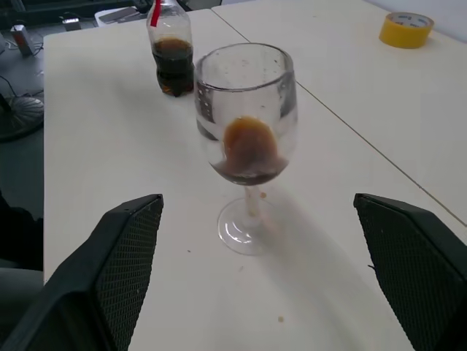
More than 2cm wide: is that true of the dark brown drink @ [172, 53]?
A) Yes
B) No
A
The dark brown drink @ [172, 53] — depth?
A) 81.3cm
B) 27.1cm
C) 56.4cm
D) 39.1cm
D
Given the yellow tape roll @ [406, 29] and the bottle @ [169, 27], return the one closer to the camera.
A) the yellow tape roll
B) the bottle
B
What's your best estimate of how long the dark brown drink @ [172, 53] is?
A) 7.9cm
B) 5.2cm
A
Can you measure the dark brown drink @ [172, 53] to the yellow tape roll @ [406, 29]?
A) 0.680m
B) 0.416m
B
